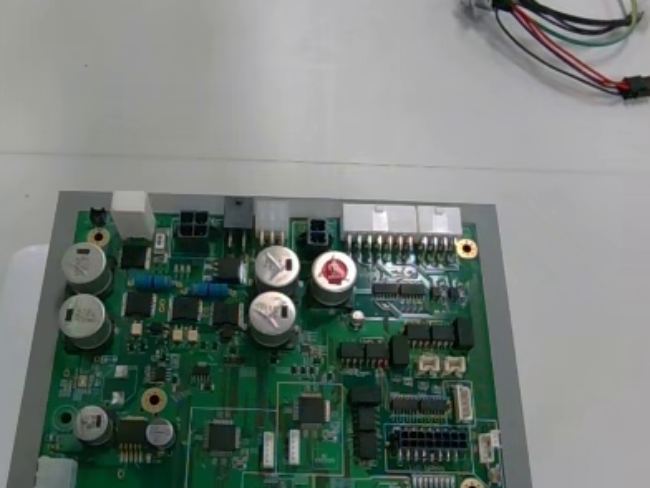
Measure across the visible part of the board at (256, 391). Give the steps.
Physical size ≈ 17.2 cm
Edge pixels: (51, 385), (495, 400)
Size in the image = √((495 − 51)² + (400 − 385)²) = 444 px
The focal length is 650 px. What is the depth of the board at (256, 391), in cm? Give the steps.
Depth = focal length × physical size / size in the image = 650 × 17.2 / 444 = 25.2 cm
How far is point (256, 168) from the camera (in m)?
0.461
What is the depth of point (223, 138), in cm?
47.3
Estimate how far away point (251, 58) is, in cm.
50.9
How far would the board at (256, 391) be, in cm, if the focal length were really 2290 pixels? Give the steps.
Depth = focal length × physical size / size in the image = 2290 × 17.2 / 444 = 88.7 cm
